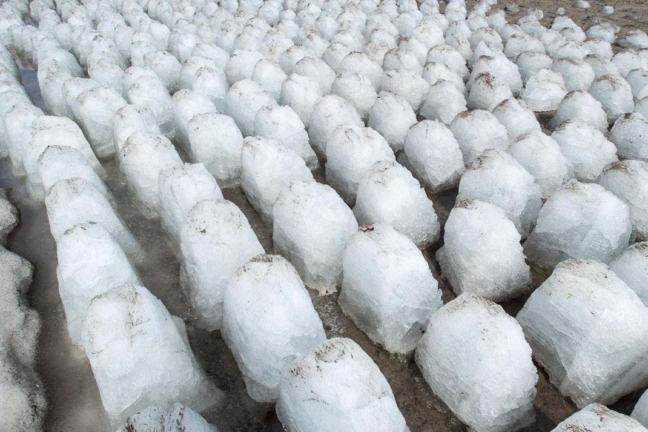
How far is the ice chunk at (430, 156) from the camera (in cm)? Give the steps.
Endpoints: (420, 121), (447, 190)
Physical size ≈ 36.2 cm
Size in the image = √((447 - 420)² + (190 - 121)²) = 74 px
Focal length ≈ 530 px
Depth = focal length · physical size / size in the image = 530 · 36.2 / 74 = 259.3 cm
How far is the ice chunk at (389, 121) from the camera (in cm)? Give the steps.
Endpoints: (405, 99), (384, 137)
Physical size ≈ 23.5 cm
Size in the image = √((405 - 384)² + (137 - 99)²) = 43 px
Depth = focal length · physical size / size in the image = 530 · 23.5 / 43 = 289.7 cm
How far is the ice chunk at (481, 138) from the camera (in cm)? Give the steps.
Endpoints: (459, 147), (505, 127)
Physical size ≈ 25.1 cm
Size in the image = √((505 - 459)² + (147 - 127)²) = 50 px
Depth = focal length · physical size / size in the image = 530 · 25.1 / 50 = 266.1 cm
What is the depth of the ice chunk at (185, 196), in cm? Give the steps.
Endpoints: (211, 174), (162, 227)
Physical size ≈ 29.0 cm
Size in the image = √((211 - 162)² + (227 - 174)²) = 72 px
Depth = focal length · physical size / size in the image = 530 · 29.0 / 72 = 213.5 cm
